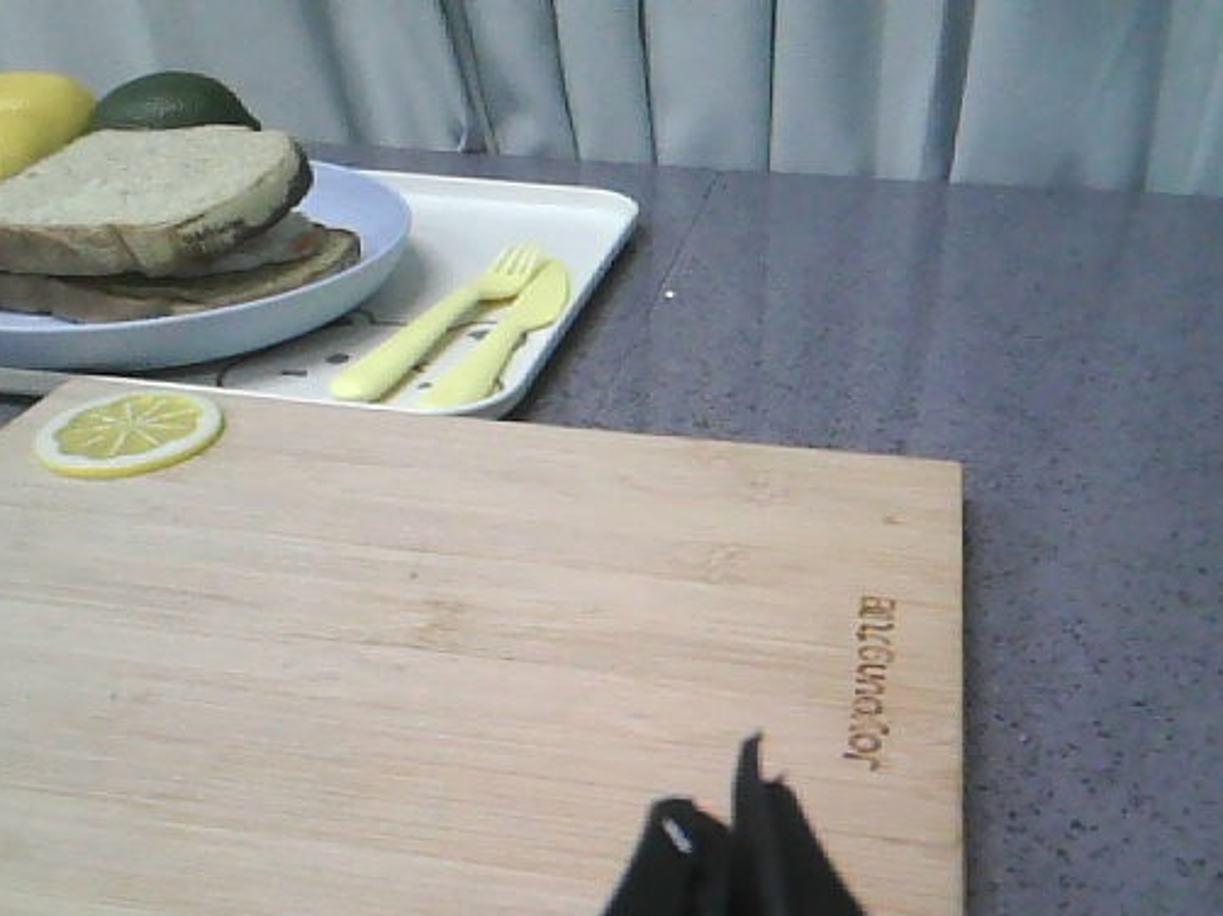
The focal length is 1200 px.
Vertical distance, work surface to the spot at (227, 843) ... 1.6 centimetres
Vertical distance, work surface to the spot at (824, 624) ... 1.7 centimetres
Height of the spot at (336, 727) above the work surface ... 1.6 centimetres
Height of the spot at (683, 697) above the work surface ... 1.7 centimetres
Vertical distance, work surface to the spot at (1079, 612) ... 0.0 centimetres
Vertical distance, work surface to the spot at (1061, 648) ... 0.0 centimetres
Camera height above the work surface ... 21.8 centimetres
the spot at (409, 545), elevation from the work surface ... 1.6 centimetres
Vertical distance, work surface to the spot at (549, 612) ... 1.7 centimetres
